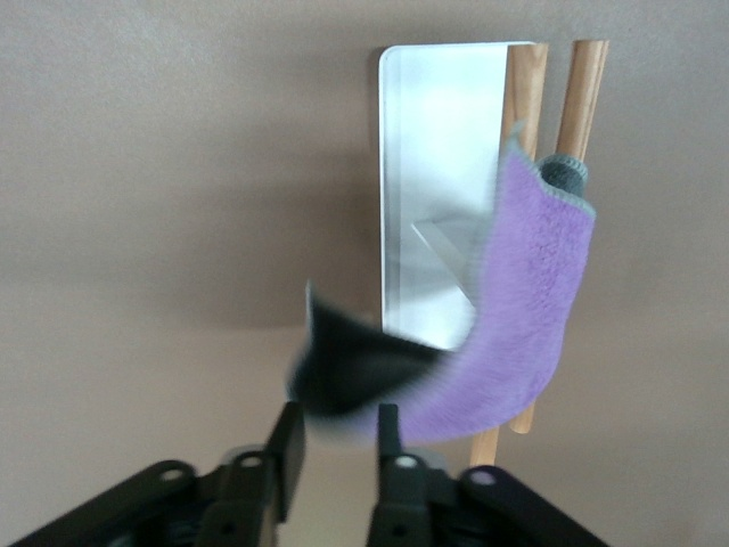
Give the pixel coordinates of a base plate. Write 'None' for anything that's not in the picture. [439, 149]
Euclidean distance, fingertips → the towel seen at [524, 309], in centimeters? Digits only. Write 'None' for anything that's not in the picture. 10.1
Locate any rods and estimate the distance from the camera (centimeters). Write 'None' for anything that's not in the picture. [587, 92], 20.0 centimetres
